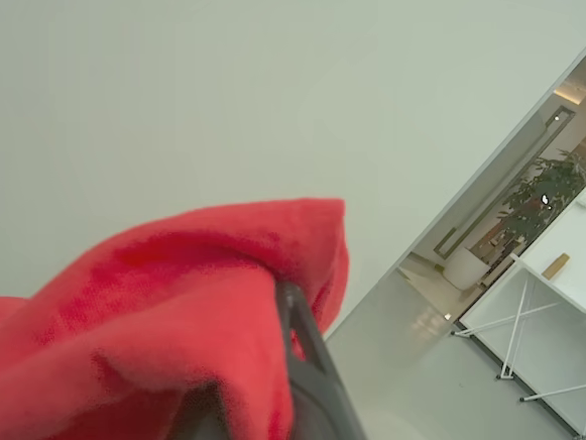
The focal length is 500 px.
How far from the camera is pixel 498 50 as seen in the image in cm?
87.8

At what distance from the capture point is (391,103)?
79.6cm

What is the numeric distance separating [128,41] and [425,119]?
0.54 meters

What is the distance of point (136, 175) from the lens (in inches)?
23.37

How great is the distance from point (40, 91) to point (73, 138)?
0.06 meters

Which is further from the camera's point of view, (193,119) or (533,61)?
(533,61)

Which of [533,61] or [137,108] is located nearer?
[137,108]

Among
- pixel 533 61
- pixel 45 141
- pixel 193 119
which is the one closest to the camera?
pixel 45 141

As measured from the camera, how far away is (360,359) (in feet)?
7.80

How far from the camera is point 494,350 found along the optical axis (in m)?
3.82

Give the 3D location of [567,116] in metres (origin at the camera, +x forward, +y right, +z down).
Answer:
(4.144, 2.154, -0.808)

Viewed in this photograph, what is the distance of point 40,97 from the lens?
47.4cm

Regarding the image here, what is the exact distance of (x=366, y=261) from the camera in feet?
3.52

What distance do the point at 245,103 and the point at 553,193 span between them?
3938 millimetres

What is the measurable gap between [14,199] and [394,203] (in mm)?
690

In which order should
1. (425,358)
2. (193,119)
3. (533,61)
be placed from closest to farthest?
(193,119) < (533,61) < (425,358)

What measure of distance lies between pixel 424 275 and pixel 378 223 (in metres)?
4.07

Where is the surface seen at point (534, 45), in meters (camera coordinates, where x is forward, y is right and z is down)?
(0.929, 0.423, -0.305)

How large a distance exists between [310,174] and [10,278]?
450 millimetres

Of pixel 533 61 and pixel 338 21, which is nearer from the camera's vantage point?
pixel 338 21

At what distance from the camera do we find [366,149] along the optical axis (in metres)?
0.83

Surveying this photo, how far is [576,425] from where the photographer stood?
342.8 cm

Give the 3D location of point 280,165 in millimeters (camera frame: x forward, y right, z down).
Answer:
(731, -19, -79)
